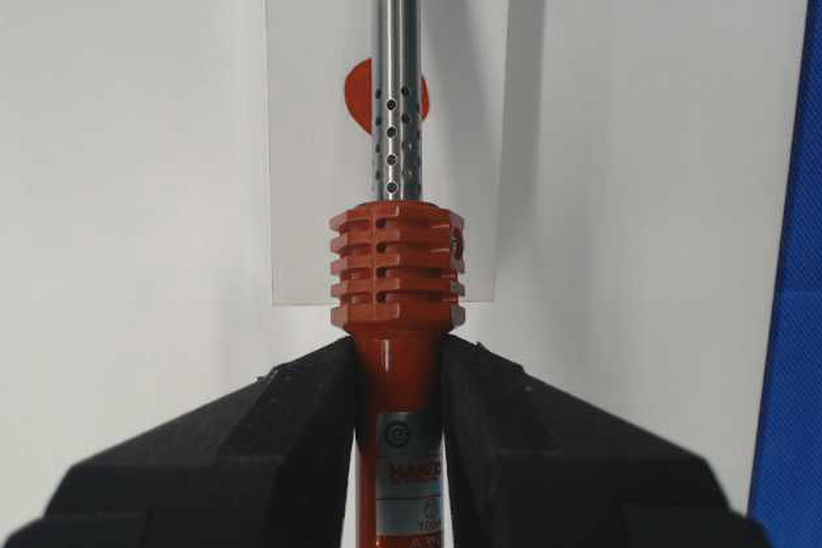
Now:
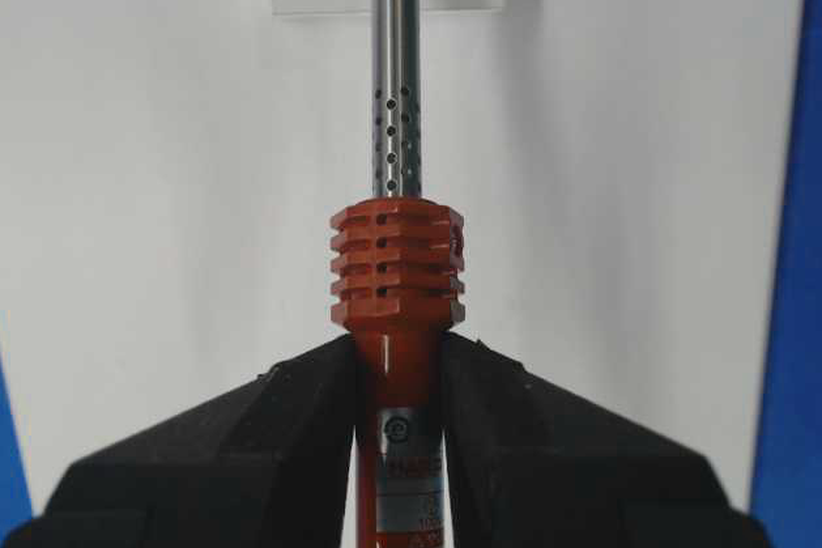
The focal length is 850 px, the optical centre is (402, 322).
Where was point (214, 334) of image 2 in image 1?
out of view
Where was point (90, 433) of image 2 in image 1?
out of view
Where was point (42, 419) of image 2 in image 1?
out of view
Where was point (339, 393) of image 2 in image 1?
on the gripper
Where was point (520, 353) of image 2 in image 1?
out of view
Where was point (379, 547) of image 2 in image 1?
moved
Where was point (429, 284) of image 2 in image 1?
moved
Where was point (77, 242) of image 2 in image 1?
hidden
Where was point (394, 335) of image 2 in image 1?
moved
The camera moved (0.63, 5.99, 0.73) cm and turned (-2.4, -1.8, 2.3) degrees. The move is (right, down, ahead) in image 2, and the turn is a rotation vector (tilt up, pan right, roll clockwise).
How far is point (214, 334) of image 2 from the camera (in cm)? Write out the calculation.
Match in image 1: out of view, so can't triangulate
Estimated depth ≈ 24.4 cm
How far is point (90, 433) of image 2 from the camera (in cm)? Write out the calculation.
Match in image 1: out of view, so can't triangulate
Estimated depth ≈ 24.9 cm
